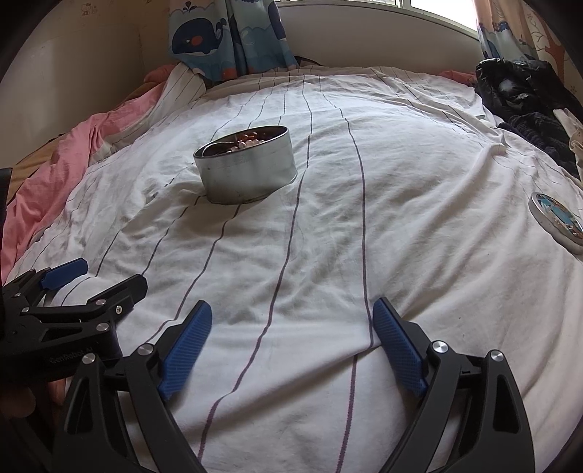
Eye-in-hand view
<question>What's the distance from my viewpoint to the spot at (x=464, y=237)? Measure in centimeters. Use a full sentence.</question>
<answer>Looking through the camera, the spot at (x=464, y=237) is about 12.3 cm away.</answer>
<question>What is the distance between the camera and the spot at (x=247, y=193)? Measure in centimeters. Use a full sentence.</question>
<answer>The depth of the spot at (x=247, y=193) is 19.1 cm.</answer>
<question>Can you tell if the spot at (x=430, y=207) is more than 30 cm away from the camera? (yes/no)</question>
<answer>No.</answer>
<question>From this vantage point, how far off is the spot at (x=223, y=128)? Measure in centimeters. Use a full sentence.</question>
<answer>The z-distance from the camera to the spot at (x=223, y=128) is 35.1 cm.</answer>
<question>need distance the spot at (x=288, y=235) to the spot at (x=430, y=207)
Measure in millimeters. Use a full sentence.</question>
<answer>As the crow flies, the spot at (x=288, y=235) to the spot at (x=430, y=207) is 115 mm.</answer>
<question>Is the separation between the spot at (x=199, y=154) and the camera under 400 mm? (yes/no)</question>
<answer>Yes.</answer>
